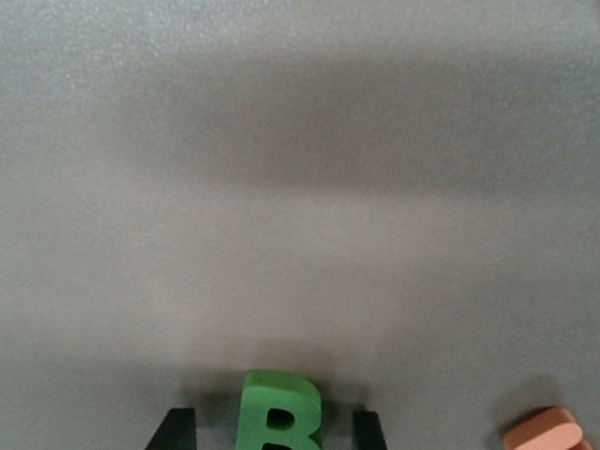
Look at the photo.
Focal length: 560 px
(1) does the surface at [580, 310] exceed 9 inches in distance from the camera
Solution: no
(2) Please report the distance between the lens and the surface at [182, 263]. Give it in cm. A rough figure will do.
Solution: approx. 14 centimeters
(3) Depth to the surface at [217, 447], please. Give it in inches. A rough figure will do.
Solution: approx. 6 inches
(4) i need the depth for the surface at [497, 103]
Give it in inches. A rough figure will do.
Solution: approx. 5 inches
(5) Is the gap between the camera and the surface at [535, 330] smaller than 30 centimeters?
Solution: yes
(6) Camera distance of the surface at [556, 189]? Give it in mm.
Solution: approx. 133 millimeters
